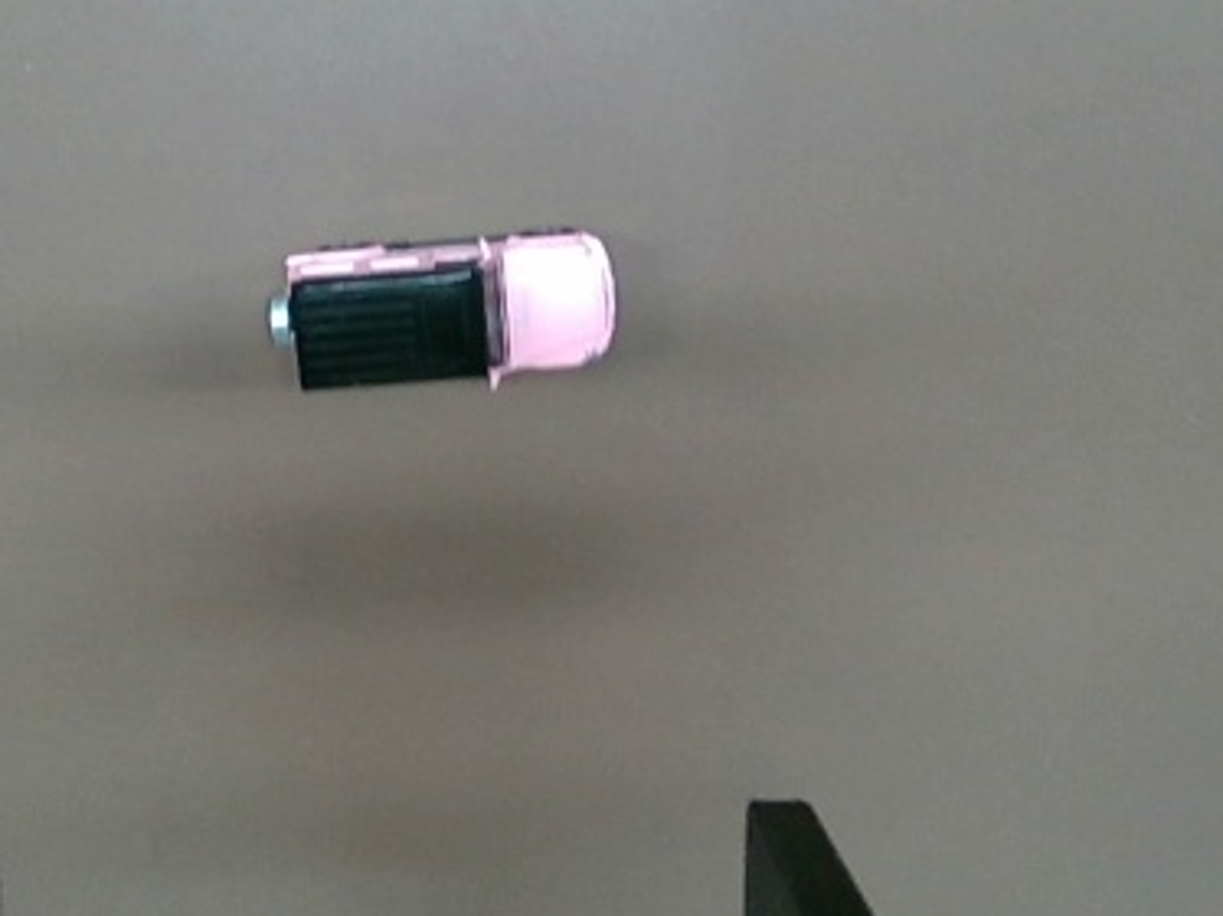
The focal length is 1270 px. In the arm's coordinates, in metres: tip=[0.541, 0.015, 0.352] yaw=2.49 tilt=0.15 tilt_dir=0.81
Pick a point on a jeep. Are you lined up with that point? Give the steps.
Jeep: at (449, 315)
Spot straight below the gripper: (439, 310)
Gap right in the picture ≈ 0.003 m
Gap up in the picture ≈ -0.001 m
Picture right, in the arm's axes = (cos(yaw), sin(yaw)) = (cos(2.49), sin(2.49)) = (-0.795, 0.606)
Picture up, in the arm's axes = (-sin(yaw), cos(yaw)) = (-0.606, -0.795)
Move = gap right * picture right + gap up * picture up = 0.003 * (-0.795, 0.606) + (-0.001) * (-0.606, -0.795) = (-0.002, 0.003) m
Target = tip + move = (0.541, 0.015) + (-0.002, 0.003) = (0.539, 0.018) m
Distance to move = sqrt((-0.002)^2 + 0.003^2) = 0.004 m
Lined up (within 0.02 m)? 0.004 < 0.02, so yes
